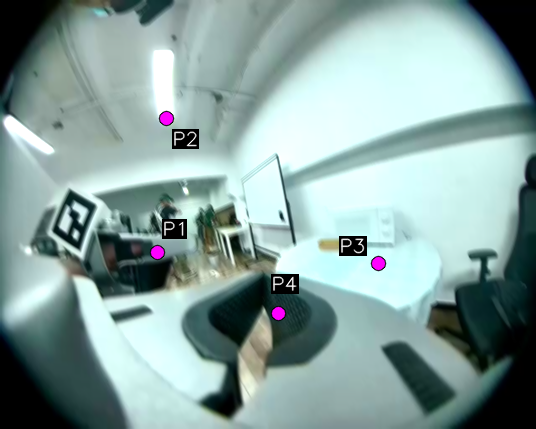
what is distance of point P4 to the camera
Approximately 6.5 cm.

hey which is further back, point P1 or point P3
Point P3.

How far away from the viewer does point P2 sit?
Approximately 146.9 cm.

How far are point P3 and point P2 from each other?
Approximately 303.1 cm.

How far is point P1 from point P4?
Approximately 14.9 cm.

